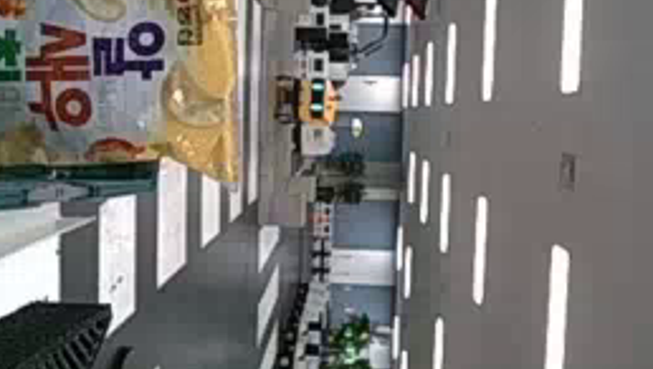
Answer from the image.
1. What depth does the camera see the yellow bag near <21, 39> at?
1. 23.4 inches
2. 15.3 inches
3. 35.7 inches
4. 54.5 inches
2
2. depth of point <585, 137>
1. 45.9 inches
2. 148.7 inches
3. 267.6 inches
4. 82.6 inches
2
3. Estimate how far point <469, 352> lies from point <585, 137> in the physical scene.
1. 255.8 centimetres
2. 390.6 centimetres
2
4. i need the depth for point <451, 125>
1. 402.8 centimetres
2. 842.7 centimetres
2
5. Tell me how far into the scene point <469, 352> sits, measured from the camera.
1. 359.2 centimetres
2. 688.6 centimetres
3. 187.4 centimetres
2
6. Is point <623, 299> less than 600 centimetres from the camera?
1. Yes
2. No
1
